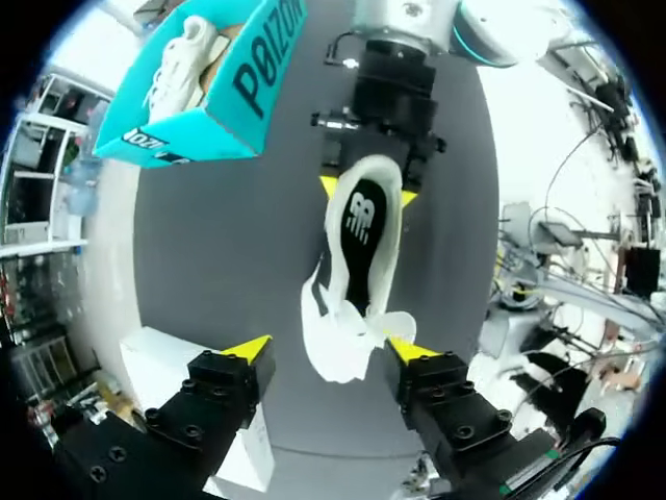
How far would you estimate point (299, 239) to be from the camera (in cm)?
31.1

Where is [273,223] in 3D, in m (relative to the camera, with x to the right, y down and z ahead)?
(-0.086, -0.047, 0.311)

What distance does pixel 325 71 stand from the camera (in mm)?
283

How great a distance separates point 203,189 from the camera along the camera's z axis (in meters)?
0.313

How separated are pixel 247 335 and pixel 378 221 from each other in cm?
27.3

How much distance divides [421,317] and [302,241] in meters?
0.215

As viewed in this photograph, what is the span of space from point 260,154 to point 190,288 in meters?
0.257

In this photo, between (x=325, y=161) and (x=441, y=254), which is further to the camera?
(x=441, y=254)

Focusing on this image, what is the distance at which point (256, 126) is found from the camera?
26.1 cm

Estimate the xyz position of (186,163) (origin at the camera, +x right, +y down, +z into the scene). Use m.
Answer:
(-0.265, -0.168, 0.310)

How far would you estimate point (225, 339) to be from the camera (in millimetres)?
334

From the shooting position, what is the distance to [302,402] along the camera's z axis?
1.107ft

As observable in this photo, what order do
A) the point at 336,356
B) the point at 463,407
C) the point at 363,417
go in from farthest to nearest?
the point at 363,417
the point at 336,356
the point at 463,407

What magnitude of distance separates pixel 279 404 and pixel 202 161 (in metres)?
0.464

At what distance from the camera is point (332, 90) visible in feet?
0.939

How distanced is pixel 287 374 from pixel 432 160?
0.419 metres

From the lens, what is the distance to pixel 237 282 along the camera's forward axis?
0.323 m

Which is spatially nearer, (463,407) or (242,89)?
(463,407)

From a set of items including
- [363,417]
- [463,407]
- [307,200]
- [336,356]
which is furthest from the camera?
[363,417]

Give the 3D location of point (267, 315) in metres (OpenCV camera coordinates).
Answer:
(-0.100, 0.093, 0.325)

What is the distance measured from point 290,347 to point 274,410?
0.167 metres

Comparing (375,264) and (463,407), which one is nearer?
(463,407)

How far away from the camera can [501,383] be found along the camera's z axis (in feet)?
3.537
